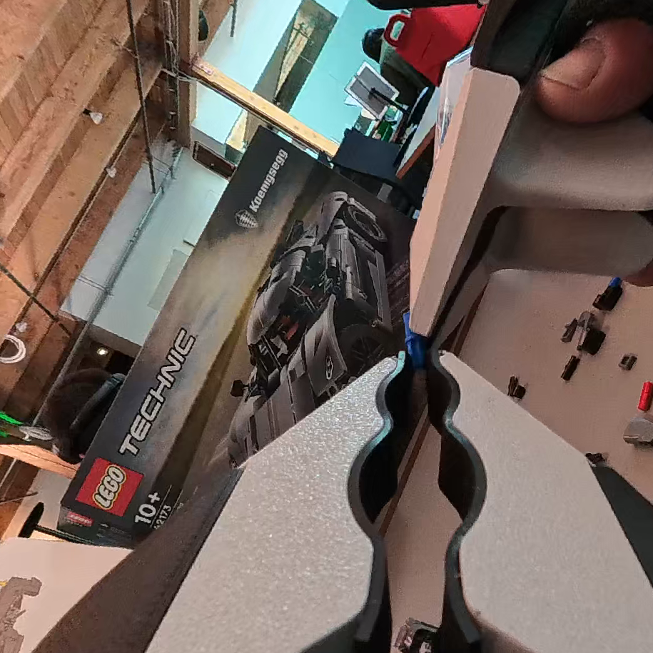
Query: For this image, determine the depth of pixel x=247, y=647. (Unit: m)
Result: approx. 0.064 metres
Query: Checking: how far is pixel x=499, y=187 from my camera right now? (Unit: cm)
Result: approx. 14.4 centimetres
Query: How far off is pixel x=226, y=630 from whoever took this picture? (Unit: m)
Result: approx. 0.067 metres
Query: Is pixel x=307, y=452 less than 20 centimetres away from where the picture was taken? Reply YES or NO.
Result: YES
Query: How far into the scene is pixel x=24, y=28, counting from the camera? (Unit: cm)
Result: approx. 488.8 centimetres
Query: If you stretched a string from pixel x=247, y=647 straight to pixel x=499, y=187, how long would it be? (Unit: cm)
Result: approx. 11.9 centimetres
